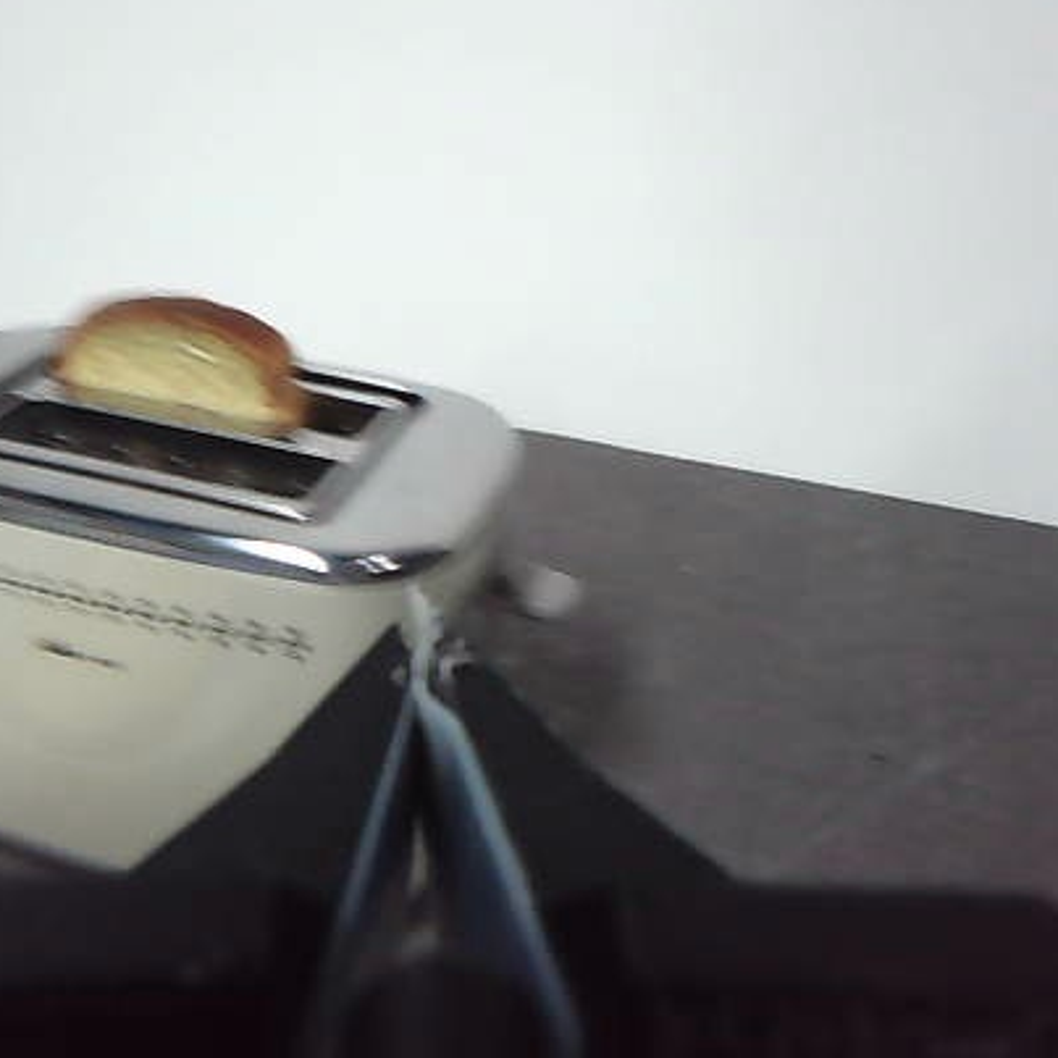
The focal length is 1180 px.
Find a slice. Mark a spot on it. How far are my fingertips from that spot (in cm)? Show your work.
Where the fingertips would meet: at (421, 652), depth ≈ 13.4 cm
Slice: at (179, 360), depth ≈ 45.6 cm
Ahead = object depth - fingertip depth = 45.6 - 13.4 = 32.2 cm
Right of the fingertips ≈ -9.4 cm
Down from the fingertips ≈ -5.0 cm
Total distance = √(ahead² + right² + down²) = √(32.2² + (-9.4)² + (-5.0)²) = 33.9 cm
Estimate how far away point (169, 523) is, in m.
0.395
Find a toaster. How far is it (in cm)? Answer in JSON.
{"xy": [127, 589], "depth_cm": 40.2}
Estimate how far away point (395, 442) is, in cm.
45.9
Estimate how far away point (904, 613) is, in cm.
69.1
